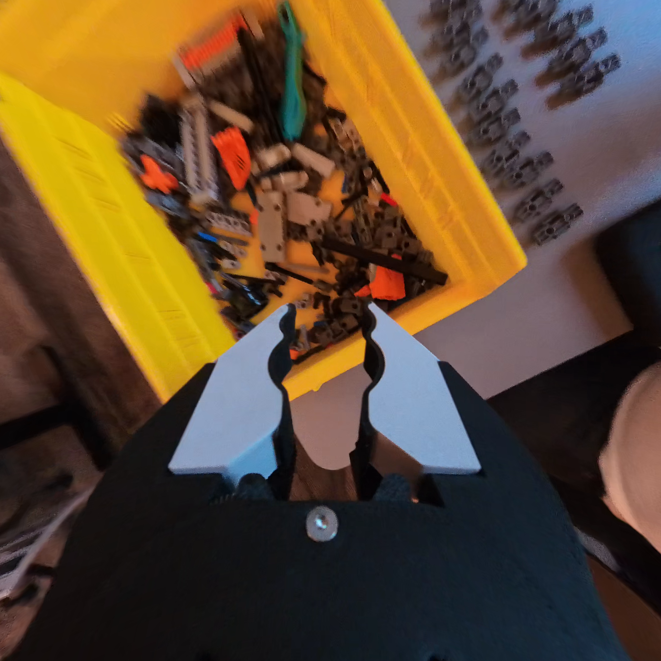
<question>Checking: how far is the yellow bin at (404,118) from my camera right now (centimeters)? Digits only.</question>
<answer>15.9</answer>
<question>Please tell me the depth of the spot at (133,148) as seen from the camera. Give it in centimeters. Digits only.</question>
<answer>24.0</answer>
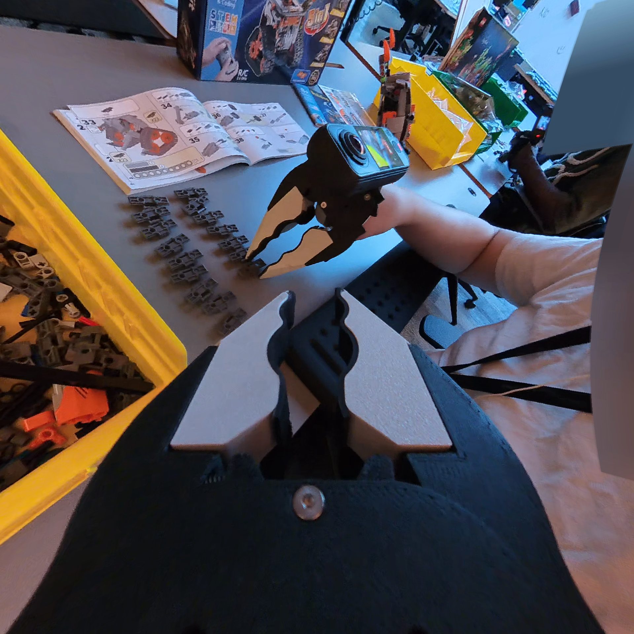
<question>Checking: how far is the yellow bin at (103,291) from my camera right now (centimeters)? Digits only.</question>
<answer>17.2</answer>
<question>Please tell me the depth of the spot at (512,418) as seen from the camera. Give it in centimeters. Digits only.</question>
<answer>25.4</answer>
